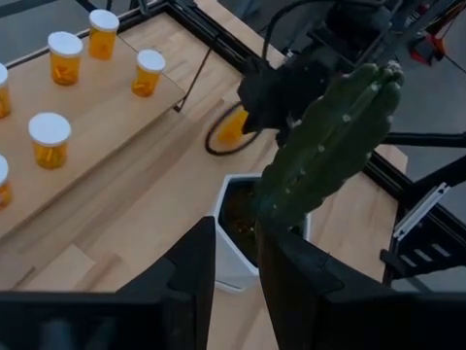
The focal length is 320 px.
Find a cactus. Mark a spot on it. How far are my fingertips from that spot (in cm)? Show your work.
Where the fingertips would meet: at (240, 232), depth ≈ 11.0 cm
Cactus: at (339, 134), depth ≈ 24.8 cm
Forward = object depth - fingertip depth = 24.8 - 11.0 = 13.8 cm
Right of the fingertips ≈ 9.1 cm
Down from the fingertips ≈ -5.3 cm
Straight-line distance = √(forward² + right² + down²) = √(13.8² + 9.1² + (-5.3)²) = 17.4 cm
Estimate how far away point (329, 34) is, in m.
0.387
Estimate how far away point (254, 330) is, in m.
0.462
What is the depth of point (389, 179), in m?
0.759
